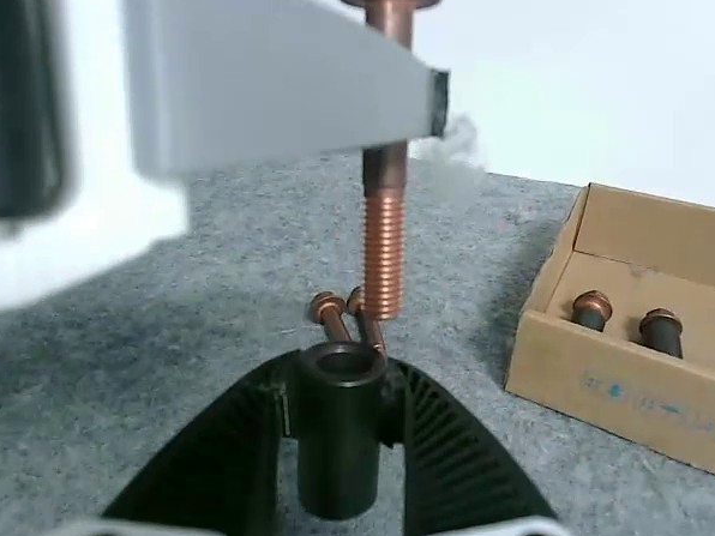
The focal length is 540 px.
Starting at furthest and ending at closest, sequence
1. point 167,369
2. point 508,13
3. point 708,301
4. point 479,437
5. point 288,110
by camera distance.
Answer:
point 508,13 → point 708,301 → point 167,369 → point 479,437 → point 288,110

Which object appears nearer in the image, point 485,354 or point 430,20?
point 485,354

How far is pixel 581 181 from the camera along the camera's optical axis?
0.453 meters

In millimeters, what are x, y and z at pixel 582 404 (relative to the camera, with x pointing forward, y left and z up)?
(240, -101, -61)

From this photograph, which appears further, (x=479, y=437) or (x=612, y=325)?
(x=612, y=325)

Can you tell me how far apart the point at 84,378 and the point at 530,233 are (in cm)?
29.5

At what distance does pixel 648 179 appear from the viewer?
1.407ft

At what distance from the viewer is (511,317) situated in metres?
0.310

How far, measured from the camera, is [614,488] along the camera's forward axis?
0.221 meters

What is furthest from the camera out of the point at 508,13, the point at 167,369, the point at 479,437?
the point at 508,13

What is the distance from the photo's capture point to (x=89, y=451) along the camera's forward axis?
237 millimetres

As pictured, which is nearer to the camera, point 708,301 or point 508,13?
point 708,301

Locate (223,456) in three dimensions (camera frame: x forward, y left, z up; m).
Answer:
(0.087, 0.021, -0.030)

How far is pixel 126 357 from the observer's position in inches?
11.14

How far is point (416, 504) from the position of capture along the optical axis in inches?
3.25

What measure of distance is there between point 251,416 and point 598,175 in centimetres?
42.4

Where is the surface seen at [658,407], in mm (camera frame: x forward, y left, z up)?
(221, -124, -57)

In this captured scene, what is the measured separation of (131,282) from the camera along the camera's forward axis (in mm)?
337

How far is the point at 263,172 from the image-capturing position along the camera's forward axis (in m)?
0.473

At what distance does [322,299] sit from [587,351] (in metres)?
0.140

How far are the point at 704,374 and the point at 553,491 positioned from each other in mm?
75

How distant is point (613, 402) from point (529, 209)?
21.4 centimetres

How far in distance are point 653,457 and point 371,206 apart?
19.6cm
